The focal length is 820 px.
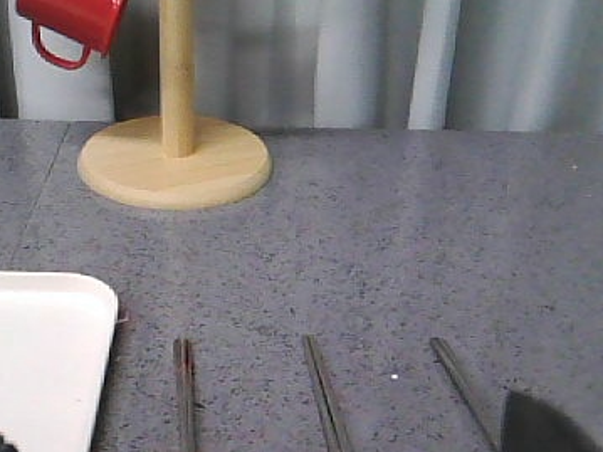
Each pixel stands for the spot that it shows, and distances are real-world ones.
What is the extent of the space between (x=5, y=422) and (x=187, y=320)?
12.1 cm

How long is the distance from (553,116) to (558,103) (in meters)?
0.01

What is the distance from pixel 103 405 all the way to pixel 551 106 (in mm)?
498

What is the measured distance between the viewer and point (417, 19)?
0.70 metres

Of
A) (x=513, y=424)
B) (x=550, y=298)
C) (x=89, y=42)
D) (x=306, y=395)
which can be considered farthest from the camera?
(x=89, y=42)

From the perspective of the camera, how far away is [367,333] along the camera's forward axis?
474 millimetres

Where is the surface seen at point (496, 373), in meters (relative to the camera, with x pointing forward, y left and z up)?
(0.451, -0.105, -0.080)

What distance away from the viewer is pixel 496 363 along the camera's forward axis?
459mm

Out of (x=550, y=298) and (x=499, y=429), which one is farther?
(x=550, y=298)

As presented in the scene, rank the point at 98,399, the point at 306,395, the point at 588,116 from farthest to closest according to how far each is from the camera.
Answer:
the point at 588,116
the point at 306,395
the point at 98,399

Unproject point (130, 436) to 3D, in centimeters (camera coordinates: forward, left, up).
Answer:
(39.0, 8.2, -10.1)

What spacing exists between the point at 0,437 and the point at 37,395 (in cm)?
31.8

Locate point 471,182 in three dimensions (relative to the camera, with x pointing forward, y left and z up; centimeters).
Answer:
(65.4, -13.1, 3.3)

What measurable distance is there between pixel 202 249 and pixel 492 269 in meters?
0.19

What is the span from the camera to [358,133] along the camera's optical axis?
0.72m

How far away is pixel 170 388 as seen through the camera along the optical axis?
0.42m

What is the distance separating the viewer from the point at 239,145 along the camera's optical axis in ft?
2.15

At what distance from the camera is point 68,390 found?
1.349 ft

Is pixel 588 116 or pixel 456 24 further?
pixel 588 116

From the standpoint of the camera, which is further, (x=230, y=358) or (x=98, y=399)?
(x=230, y=358)

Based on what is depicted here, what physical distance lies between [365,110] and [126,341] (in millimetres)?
355

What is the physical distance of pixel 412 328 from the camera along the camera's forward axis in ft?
1.58

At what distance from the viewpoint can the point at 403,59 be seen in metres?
0.72
